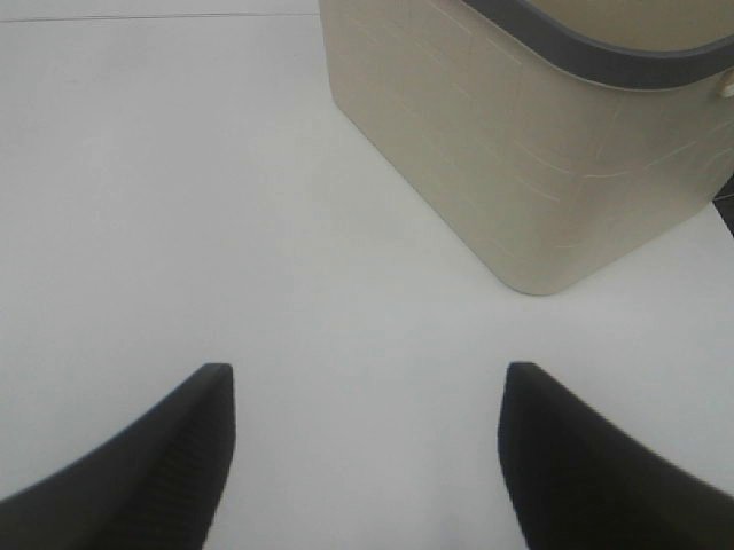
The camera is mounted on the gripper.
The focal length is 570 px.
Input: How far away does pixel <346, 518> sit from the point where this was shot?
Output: 32.8 centimeters
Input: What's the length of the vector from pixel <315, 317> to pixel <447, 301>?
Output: 9.7 centimeters
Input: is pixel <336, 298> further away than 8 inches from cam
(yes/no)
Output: Yes
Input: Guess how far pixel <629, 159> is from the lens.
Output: 31.0 centimeters
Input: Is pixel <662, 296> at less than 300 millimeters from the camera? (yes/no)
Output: No
